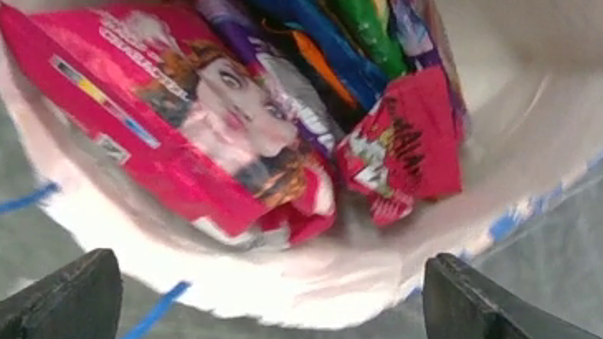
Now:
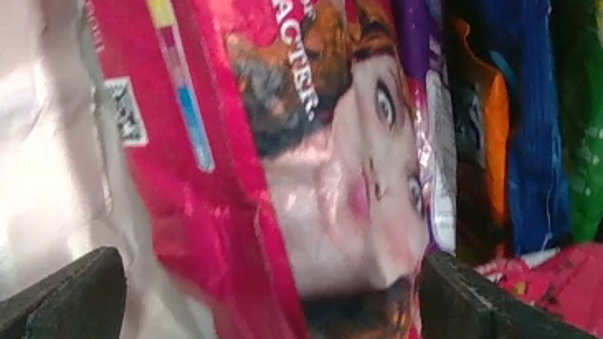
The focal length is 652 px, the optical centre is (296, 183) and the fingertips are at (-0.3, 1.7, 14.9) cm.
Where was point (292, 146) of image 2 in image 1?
[186, 116]
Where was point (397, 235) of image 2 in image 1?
[271, 132]
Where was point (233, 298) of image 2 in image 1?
[205, 195]
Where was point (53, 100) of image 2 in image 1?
[81, 171]
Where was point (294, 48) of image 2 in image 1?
[162, 78]
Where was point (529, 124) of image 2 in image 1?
[325, 45]
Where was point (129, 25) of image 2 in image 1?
[90, 111]
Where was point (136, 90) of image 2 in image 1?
[110, 138]
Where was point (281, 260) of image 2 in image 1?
[214, 166]
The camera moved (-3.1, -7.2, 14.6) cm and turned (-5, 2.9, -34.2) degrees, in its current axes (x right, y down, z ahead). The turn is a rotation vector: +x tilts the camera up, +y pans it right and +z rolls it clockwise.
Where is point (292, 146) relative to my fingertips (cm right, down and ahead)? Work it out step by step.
Same point in image 1: (186, 116)
Lens distortion: small
Corrected for the turn = (186, 116) rotated by (5, -2.9, 34.2) degrees = (227, -1)
Shift in y = -1 - 146 = -147 px
Pixels from centre = -1 - 183 = -184 px
Depth = (focal length × move down - pixels from centre × move ahead) / shift = (652 × (-7.2) - (-184) × 14.6) / (-147) = (-4694.4 - (-2686.4)) / (-147) = -2008 / (-147) = 13.7 cm
Right of the camera = (x - centre x) × depth / focal length = (292 - 296) × 13.7 / 652 = -0.1 cm
Down from the camera = (y - centre y) × depth / focal length = (146 - 183) × 13.7 / 652 = -0.8 cm
From the fingertips = (right, down, depth) - fingertips = (-0.1, -0.8, 13.7) - (-0.3, 1.7, 14.9) = (0.2, -2.5, -1.2) cm
Between the fingers? no
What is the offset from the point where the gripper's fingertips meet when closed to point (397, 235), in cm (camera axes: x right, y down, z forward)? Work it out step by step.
Same point in image 1: (271, 132)
Lens distortion: small
Corrected for the turn = (271, 132) rotated by (5, -2.9, 34.2) degrees = (289, 62)
Shift in y = 62 - 235 = -173 px
Pixels from centre = 62 - 183 = -121 px
Depth = (focal length × move down - pixels from centre × move ahead) / shift = (652 × (-7.2) - (-121) × 14.6) / (-173) = (-4694.4 - (-1766.6)) / (-173) = -2927.8 / (-173) = 16.9 cm
Right of the camera = (x - centre x) × depth / focal length = (397 - 296) × 16.9 / 652 = 2.6 cm
Down from the camera = (y - centre y) × depth / focal length = (235 - 183) × 16.9 / 652 = 1.3 cm
From the fingertips = (right, down, depth) - fingertips = (2.6, 1.3, 16.9) - (-0.3, 1.7, 14.9) = (2.9, -0.4, 2.0) cm
Between the fingers? no
